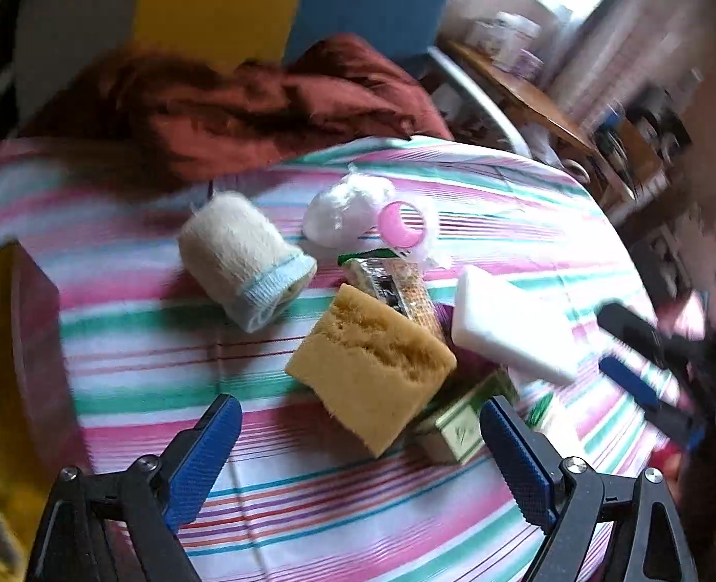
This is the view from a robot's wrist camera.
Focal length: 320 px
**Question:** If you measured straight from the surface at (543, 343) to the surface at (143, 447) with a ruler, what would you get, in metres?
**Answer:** Roughly 0.24 m

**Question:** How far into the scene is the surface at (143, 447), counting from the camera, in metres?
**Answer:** Roughly 0.12 m

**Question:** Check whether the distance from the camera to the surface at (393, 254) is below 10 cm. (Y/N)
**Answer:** N

